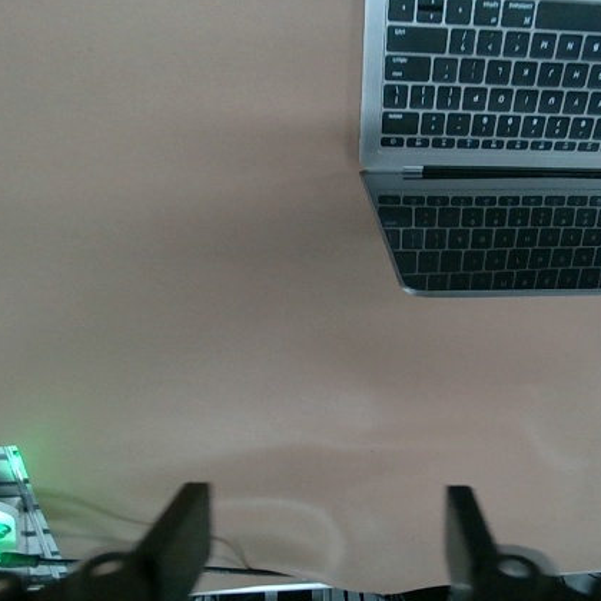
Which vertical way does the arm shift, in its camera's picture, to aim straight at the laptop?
up

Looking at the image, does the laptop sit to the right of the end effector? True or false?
true

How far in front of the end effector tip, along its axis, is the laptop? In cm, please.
25.1 cm

